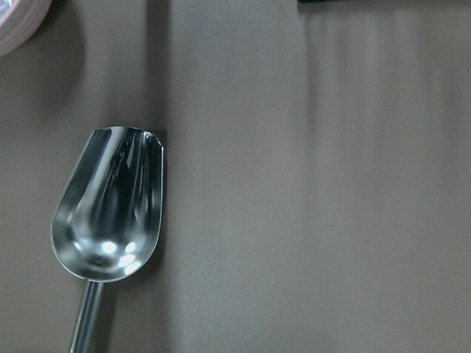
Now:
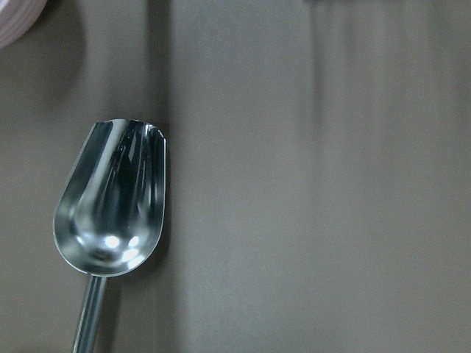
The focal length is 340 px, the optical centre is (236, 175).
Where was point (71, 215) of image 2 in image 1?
[68, 221]
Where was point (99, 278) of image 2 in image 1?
[96, 283]
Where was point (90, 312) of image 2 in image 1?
[87, 317]
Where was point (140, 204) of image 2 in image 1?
[137, 210]
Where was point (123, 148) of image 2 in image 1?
[122, 154]
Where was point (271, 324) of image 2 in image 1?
[264, 329]
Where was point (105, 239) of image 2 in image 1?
[102, 245]
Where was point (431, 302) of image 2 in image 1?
[420, 308]
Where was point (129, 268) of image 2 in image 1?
[125, 273]
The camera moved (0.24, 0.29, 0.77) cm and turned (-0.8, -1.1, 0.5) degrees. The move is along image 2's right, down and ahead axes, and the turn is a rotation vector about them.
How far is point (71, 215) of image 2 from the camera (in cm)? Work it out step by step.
In image 1: (68, 221)
Lens distortion: small
Without the rotation = (68, 221) rotated by (0.8, 1.1, -0.5) degrees = (77, 217)
Disparity in x = 77 - 71 = 6 px, too small to triangulate
Depth ≈ 31.3 cm
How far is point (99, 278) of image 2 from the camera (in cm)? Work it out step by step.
In image 1: (96, 283)
Lens distortion: small
Without the rotation = (96, 283) rotated by (0.8, 1.1, -0.5) degrees = (105, 278)
Disparity in x = 105 - 99 = 6 px, too small to triangulate
Depth ≈ 31.4 cm
